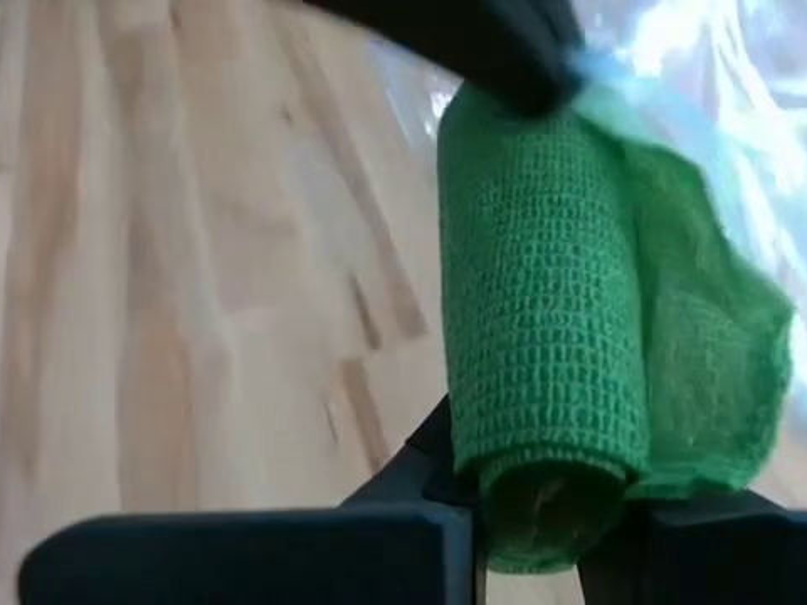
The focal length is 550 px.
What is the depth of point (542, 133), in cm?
9.0
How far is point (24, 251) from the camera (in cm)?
26.3
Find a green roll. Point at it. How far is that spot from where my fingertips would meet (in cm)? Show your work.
Where the fingertips would meet: pixel (527, 396), depth ≈ 10.9 cm
Green roll: pixel (619, 325), depth ≈ 7.5 cm
Ahead = object depth - fingertip depth = 7.5 - 10.9 = -3.4 cm
Right of the fingertips ≈ 0.9 cm
Down from the fingertips ≈ -1.6 cm
Distance = √(ahead² + right² + down²) = √((-3.4)² + 0.9² + (-1.6)²) = 3.9 cm
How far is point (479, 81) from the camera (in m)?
0.094
